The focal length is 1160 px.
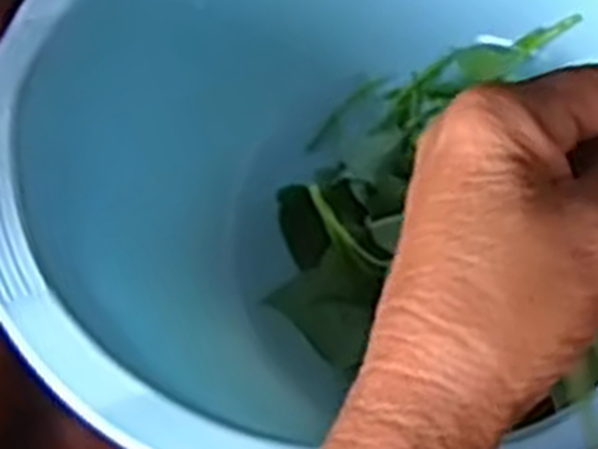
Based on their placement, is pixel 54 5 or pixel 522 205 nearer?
pixel 522 205

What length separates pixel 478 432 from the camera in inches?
10.52

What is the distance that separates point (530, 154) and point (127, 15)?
33.5 cm

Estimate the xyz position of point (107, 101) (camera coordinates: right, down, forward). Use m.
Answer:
(-0.086, -0.057, 0.564)

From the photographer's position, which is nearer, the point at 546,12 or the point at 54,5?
the point at 54,5

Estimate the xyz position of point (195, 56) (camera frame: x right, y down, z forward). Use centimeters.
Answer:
(-5.1, -8.6, 60.7)

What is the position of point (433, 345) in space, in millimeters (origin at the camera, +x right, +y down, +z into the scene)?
(31, 28, 267)

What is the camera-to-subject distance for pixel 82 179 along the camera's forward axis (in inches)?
21.34

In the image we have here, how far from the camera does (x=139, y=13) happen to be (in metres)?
0.577

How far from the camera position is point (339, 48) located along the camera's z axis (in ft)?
2.192

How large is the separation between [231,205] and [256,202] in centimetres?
2.3

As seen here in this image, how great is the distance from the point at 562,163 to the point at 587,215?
0.017 m

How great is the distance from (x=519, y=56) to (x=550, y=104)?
382 mm

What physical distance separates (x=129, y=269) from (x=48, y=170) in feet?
0.193

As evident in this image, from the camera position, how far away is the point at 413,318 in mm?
272

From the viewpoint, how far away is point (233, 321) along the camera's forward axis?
23.69 inches

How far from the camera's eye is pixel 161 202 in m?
0.583

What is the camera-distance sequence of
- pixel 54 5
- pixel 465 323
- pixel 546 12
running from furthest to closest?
pixel 546 12
pixel 54 5
pixel 465 323

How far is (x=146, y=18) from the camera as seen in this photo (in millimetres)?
580

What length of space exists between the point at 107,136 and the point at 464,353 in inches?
12.90

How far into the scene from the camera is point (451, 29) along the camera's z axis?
664 millimetres

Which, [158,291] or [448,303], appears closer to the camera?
[448,303]

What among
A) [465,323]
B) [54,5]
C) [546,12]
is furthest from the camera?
[546,12]
